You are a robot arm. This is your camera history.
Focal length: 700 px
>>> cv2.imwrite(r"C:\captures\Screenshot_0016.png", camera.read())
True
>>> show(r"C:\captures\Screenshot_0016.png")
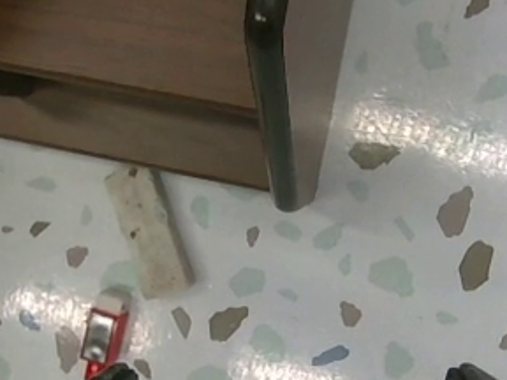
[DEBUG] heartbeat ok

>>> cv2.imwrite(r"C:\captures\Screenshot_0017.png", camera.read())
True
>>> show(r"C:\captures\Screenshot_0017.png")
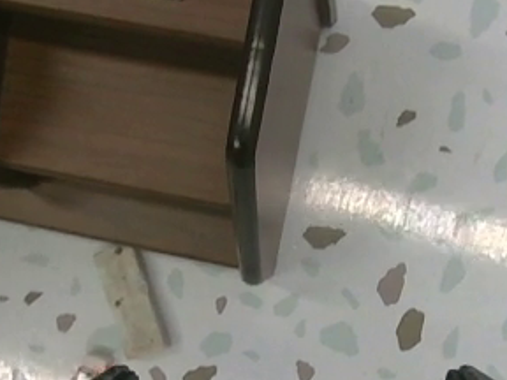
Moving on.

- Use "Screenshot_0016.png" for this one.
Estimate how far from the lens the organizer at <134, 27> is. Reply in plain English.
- About 8.1 inches.
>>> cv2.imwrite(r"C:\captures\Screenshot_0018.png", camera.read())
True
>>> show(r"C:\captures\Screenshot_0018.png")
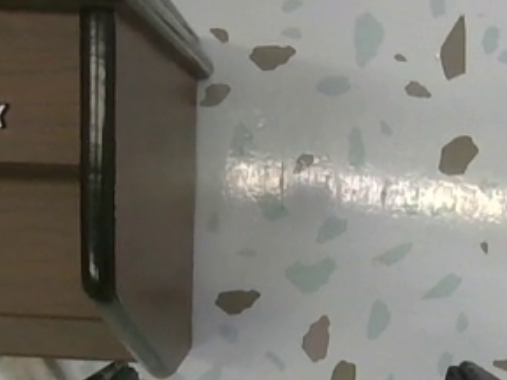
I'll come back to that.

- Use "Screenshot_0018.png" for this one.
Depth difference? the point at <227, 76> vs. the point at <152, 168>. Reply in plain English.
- I'd say 3.5 inches.
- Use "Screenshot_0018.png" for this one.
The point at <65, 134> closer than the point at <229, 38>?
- yes
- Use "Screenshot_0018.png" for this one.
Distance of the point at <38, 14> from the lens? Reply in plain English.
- Estimated at 7.2 inches.
